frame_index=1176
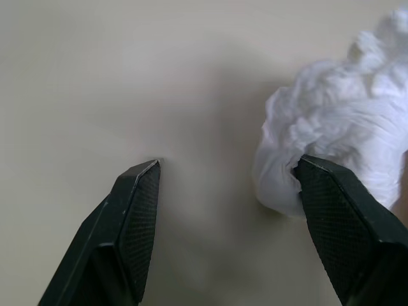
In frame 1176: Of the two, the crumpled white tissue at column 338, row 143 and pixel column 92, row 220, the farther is the crumpled white tissue at column 338, row 143.
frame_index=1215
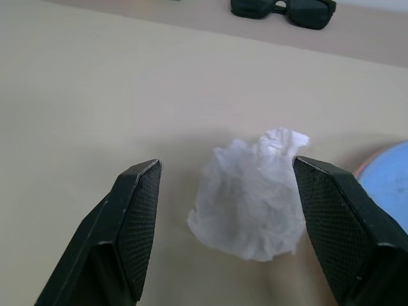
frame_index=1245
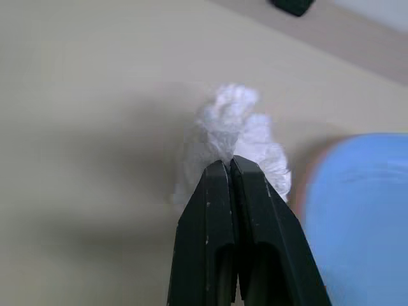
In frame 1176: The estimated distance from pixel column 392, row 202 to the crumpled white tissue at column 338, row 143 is 3.0 centimetres.
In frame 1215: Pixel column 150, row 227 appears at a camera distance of 8.2 centimetres.
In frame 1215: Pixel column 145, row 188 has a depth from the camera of 8.0 centimetres.
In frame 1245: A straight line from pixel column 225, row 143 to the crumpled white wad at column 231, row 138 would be 0.4 centimetres long.
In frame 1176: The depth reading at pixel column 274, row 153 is 9.2 centimetres.
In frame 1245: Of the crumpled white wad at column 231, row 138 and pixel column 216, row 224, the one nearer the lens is pixel column 216, row 224.
